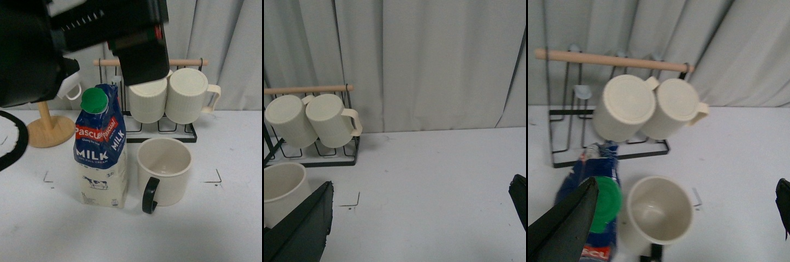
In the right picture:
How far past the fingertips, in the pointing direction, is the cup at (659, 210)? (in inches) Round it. 7
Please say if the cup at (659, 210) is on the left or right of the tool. left
